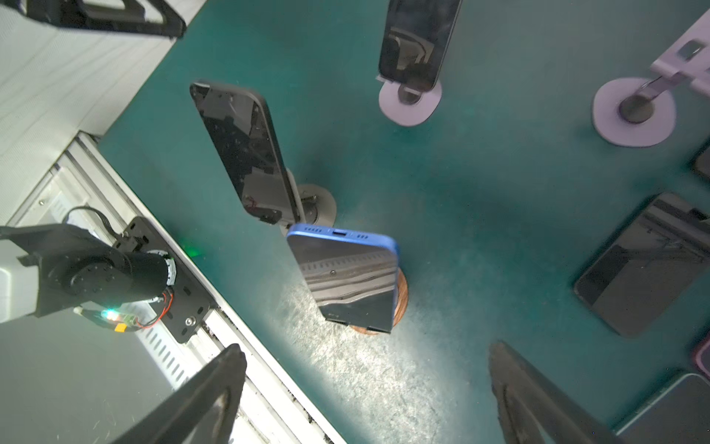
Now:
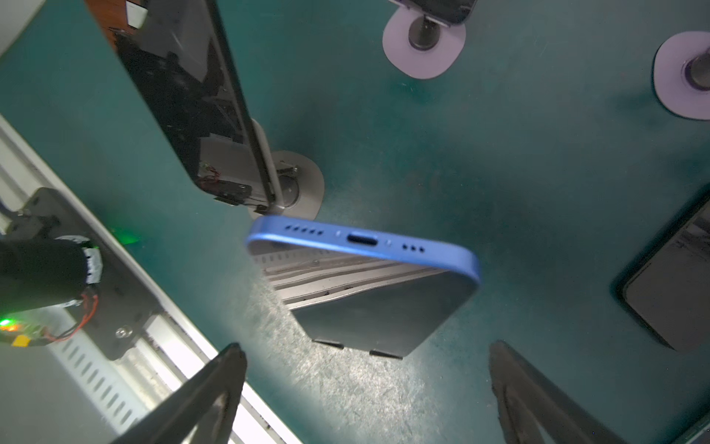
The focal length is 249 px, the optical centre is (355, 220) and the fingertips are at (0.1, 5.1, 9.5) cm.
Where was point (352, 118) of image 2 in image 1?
[357, 157]
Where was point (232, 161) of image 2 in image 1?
[268, 190]
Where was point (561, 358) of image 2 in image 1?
[528, 344]
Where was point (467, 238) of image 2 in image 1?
[448, 246]
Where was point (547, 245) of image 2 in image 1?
[512, 251]
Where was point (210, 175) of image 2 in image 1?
[249, 203]
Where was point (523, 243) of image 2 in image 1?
[493, 249]
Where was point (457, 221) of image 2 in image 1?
[439, 233]
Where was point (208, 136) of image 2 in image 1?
[251, 172]
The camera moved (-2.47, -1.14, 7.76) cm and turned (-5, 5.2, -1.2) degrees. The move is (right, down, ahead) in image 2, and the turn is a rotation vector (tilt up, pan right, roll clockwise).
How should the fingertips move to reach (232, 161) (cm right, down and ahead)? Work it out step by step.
In image 1: (268, 190)
Lens distortion: small, but non-square pixels can throw off triangulation
Depth: about 16.3 cm
Right of the camera: about -8.1 cm
Down from the camera: about -3.6 cm
From the fingertips = (right, down, depth) - fingertips = (-8.1, -3.6, 16.3) - (0.1, 5.1, 9.5) = (-8.2, -8.7, 6.8) cm
Is that point where the fingertips would close? no
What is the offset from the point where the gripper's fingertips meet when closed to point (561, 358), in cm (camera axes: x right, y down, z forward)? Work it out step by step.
In image 1: (528, 344)
Lens distortion: small
Without the rotation = (528, 344) rotated by (5, -5.2, 1.2) degrees = (489, 315)
Shift in x = 489 - 561 = -72 px
Pixels from centre = 489 - 355 = 134 px
Depth = (focal length * move right - pixels from centre * move ahead) / shift = (249 * (-2.47) - 134 * 7.76) / (-72) = (-615.03 - 1039.84) / (-72) = -1654.87 / (-72) = 23.0 cm
Right of the camera: about 19.0 cm
Down from the camera: about 11.9 cm
From the fingertips = (right, down, depth) - fingertips = (19.0, 11.9, 23.0) - (0.1, 5.1, 9.5) = (18.9, 6.8, 13.5) cm
Is that point where the fingertips would close? no
